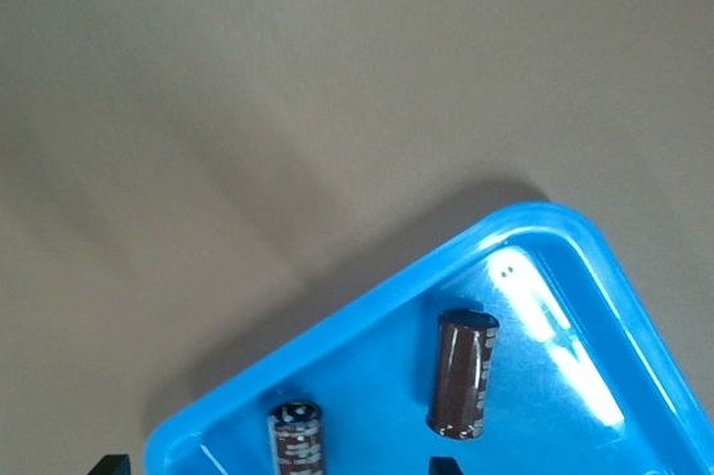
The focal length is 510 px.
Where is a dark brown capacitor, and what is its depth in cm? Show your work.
Position in the image: (468, 332)
Edge pixels: (455, 437), (470, 309)
Size in pixels = √((470 − 455)² + (437 − 309)²) = 129 px
Actual size ≈ 6.5 cm
Depth = focal length × actual size / size in pixels = 510 × 6.5 / 129 = 25.7 cm
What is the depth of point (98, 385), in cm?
29.8
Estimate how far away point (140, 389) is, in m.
0.296
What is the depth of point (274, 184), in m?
0.255
